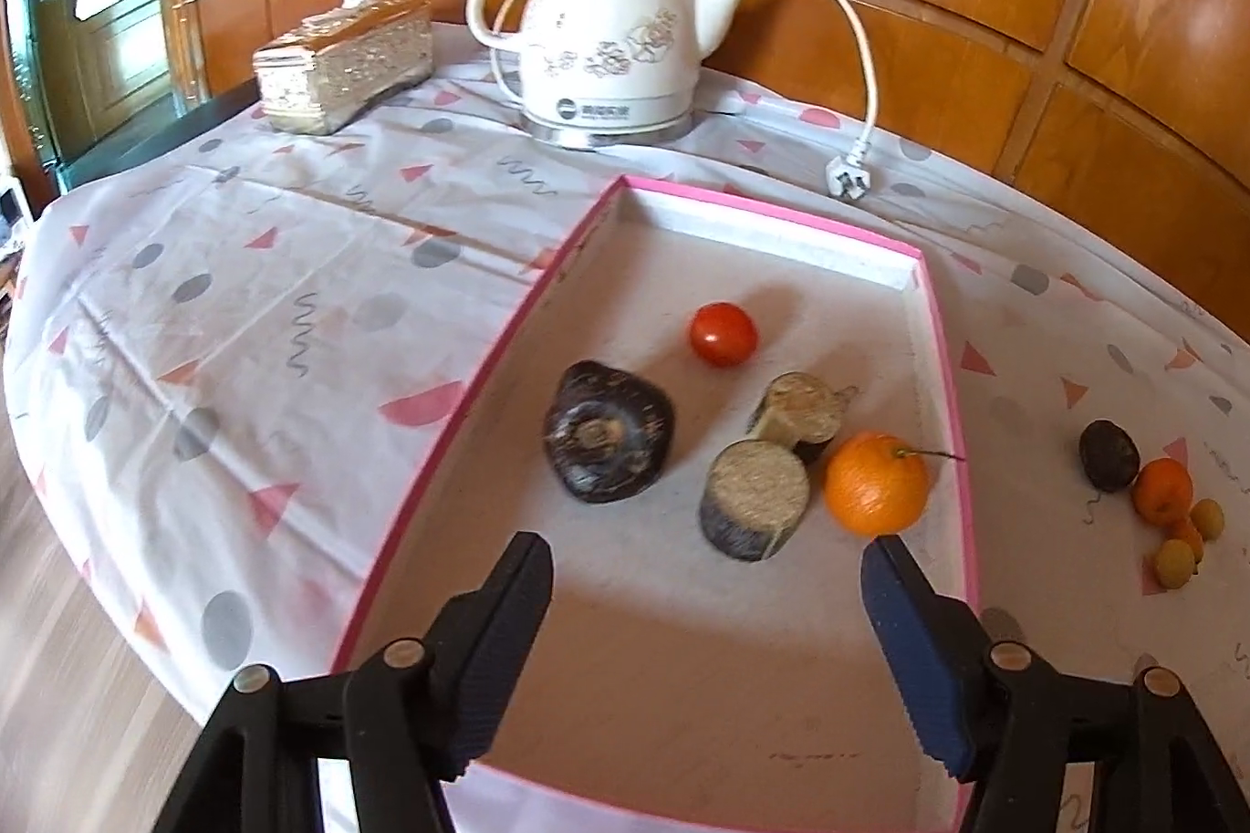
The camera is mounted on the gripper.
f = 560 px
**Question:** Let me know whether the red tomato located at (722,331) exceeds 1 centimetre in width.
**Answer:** yes

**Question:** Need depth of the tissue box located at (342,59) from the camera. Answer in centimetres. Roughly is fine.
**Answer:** Somewhere near 36 centimetres.

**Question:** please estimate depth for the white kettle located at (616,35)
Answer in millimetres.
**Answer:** Depth: 334 millimetres.

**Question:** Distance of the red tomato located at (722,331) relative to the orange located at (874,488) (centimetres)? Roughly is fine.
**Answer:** Straight line: 9 centimetres.

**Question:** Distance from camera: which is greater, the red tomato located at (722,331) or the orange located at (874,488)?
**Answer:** The red tomato, it's more distant.

